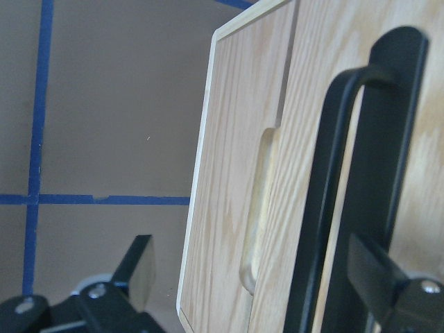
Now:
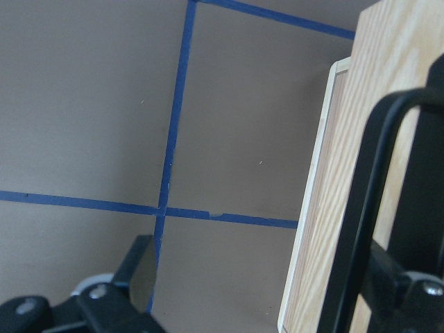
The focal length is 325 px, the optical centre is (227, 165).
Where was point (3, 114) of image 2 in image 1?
out of view
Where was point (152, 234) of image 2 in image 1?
[23, 225]
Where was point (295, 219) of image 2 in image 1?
[188, 195]
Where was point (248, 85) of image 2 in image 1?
[125, 54]
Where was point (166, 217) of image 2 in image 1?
[39, 205]
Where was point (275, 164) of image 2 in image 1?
[162, 139]
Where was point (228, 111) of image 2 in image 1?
[104, 83]
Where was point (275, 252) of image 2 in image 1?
[171, 231]
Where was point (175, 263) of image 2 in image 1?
[57, 256]
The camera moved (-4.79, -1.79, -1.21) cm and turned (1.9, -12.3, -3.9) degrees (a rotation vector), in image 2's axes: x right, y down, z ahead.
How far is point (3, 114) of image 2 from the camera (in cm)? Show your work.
Match in image 1: out of view, so can't triangulate
Depth by eye ≈ 32.3 cm
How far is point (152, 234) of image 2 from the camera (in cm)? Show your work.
Match in image 1: (23, 225)
Lens distortion: small
Corrected for the turn = (23, 225) rotated by (-1.9, 12.3, 3.9) degrees = (106, 219)
Disparity in x = 106 - 152 = -46 px
Pixels from centre = 106 - 227 = -121 px
Depth = (focal length * move right - pixels from centre * move ahead) / disparity = (325 * (-4.79) - (-121) * (-1.21)) / (-46) = (-1556.75 - 146.41) / (-46) = -1703.16 / (-46) = 37.0 cm
